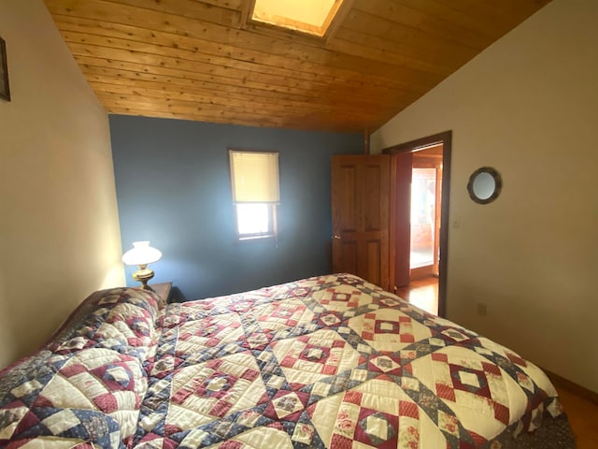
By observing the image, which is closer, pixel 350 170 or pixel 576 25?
pixel 576 25

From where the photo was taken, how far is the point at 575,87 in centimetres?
170

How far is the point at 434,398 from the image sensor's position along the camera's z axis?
3.03ft

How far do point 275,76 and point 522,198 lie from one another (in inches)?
92.0

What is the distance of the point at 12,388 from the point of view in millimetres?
706

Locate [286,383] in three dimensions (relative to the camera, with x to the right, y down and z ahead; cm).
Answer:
(-5, 67, 104)

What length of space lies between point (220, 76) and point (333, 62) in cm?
97

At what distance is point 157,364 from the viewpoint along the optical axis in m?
1.16

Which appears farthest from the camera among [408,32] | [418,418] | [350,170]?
[350,170]

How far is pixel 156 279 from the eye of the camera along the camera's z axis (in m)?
2.67

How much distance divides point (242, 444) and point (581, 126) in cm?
268

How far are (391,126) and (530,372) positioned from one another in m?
2.85

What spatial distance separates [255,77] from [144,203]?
5.48 feet

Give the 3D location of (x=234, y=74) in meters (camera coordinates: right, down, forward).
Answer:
(-0.55, -1.29, 2.12)

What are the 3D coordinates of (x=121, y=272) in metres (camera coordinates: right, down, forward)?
(-1.77, 0.48, 2.45)

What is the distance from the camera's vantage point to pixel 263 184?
3.02 m

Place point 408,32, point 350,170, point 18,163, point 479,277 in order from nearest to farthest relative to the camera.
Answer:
1. point 18,163
2. point 408,32
3. point 479,277
4. point 350,170

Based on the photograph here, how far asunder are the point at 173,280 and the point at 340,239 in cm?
200

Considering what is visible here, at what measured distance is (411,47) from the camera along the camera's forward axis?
2074 millimetres

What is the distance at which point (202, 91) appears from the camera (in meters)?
2.25

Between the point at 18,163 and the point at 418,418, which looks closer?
the point at 418,418

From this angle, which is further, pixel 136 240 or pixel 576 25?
pixel 136 240

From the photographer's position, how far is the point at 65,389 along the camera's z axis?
2.51ft
